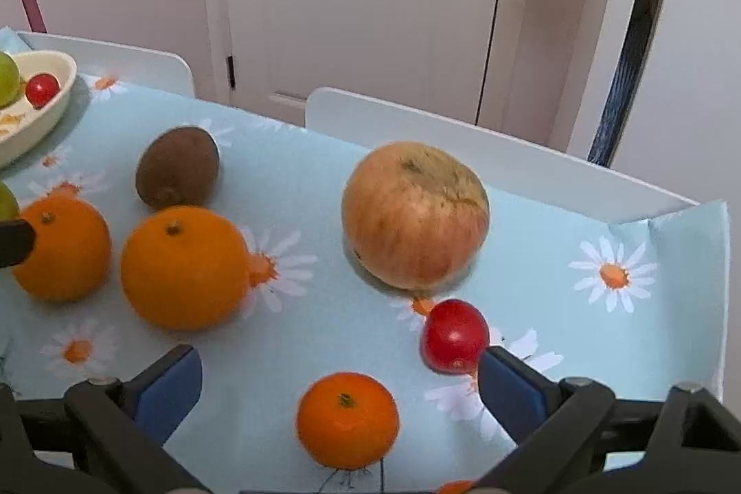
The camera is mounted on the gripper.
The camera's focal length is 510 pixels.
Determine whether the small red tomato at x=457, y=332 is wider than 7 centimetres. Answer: No.
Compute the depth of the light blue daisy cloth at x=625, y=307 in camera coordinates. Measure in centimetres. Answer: 24.1 centimetres.
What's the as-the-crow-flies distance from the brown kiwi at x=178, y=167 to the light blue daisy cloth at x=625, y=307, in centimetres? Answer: 25.8 centimetres.
